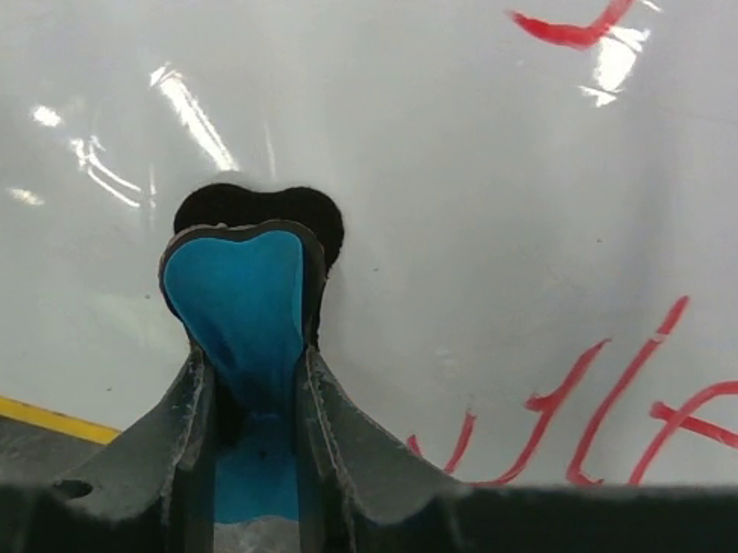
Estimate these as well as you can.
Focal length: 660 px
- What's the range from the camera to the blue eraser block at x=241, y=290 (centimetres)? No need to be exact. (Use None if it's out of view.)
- 13 centimeters.
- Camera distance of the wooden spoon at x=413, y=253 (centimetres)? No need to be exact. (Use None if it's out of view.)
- None
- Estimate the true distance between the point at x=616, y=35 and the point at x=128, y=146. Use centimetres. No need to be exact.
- 11 centimeters.
